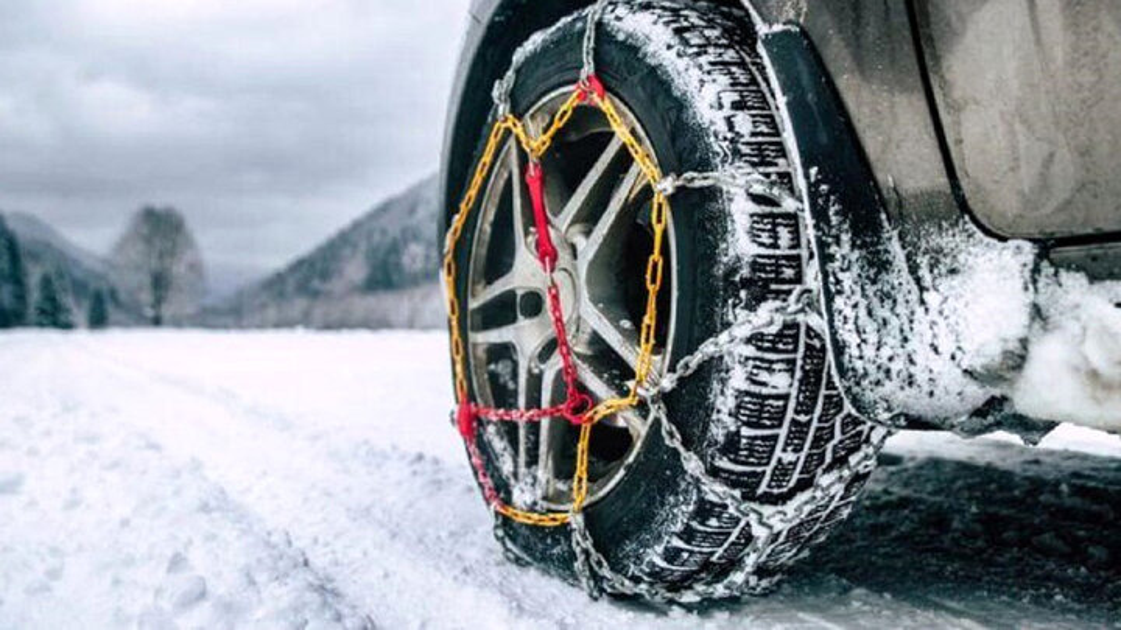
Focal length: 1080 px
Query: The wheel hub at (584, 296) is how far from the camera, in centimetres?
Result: around 104.6 cm
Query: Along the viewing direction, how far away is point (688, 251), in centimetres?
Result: around 91.3 cm
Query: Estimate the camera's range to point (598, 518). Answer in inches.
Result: around 39.8 in
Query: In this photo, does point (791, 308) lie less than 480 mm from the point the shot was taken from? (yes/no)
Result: no
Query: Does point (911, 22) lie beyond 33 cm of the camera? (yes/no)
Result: yes
